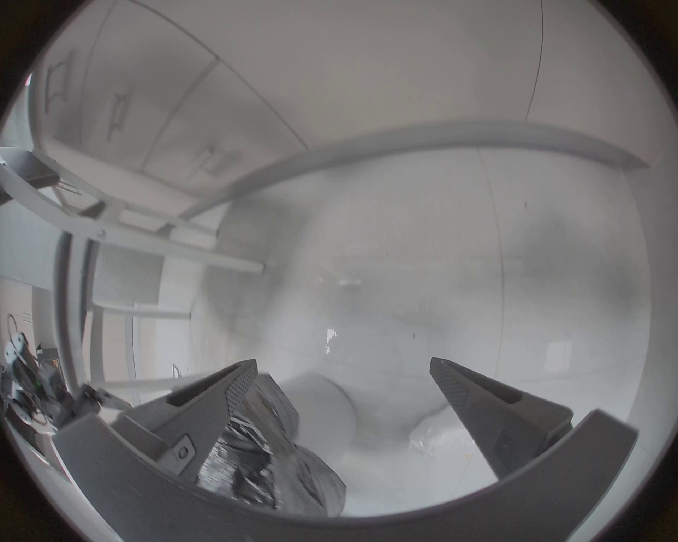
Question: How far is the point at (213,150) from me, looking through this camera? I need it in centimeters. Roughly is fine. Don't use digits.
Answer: thirty centimetres

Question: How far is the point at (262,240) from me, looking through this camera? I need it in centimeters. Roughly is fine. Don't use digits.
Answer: forty-eight centimetres

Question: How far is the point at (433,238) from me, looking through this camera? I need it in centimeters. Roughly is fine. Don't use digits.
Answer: twenty-nine centimetres

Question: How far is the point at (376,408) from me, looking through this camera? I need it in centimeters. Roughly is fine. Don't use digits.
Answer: twenty-eight centimetres

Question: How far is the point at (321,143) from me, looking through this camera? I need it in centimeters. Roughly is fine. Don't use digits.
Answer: thirty centimetres

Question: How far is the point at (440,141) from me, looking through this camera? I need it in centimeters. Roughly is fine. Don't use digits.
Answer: thirty centimetres

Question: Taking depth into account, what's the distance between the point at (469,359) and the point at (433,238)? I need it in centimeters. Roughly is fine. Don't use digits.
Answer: twenty-one centimetres

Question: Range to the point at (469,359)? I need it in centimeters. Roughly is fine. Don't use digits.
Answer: twenty-three centimetres

